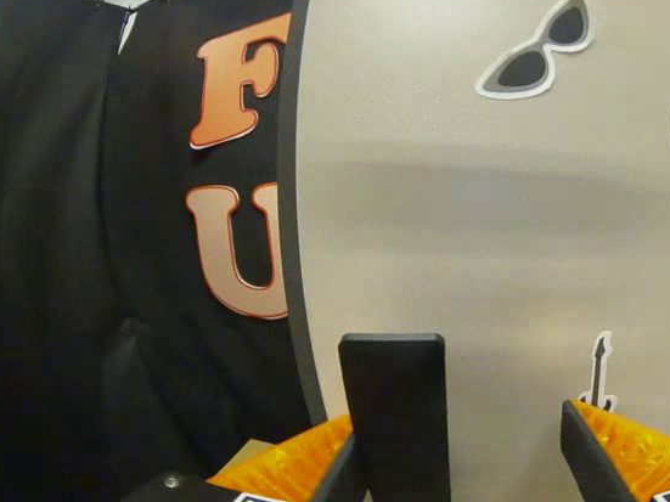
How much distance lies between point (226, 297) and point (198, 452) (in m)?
0.554

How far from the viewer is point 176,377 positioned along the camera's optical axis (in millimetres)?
938

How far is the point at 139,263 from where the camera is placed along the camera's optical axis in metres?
0.916

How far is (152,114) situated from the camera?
85.4 cm

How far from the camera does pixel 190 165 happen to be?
0.805 m

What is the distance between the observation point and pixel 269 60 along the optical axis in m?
0.702

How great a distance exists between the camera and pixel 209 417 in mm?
944

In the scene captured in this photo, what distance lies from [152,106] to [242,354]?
696mm

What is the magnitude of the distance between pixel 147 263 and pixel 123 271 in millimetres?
77

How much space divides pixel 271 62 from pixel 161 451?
1.083 metres

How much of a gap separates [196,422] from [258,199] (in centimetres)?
70.3

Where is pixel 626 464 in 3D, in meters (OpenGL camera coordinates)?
(0.079, -0.076, -0.078)

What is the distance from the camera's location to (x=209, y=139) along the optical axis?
0.774 meters

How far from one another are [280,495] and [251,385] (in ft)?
2.796

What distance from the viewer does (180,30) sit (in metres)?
0.814

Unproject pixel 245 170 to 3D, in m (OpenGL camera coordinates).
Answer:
(-0.184, 0.174, -0.760)

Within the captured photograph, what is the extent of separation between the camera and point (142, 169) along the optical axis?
2.874 ft

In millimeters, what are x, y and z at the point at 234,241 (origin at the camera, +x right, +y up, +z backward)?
(-206, 21, -789)
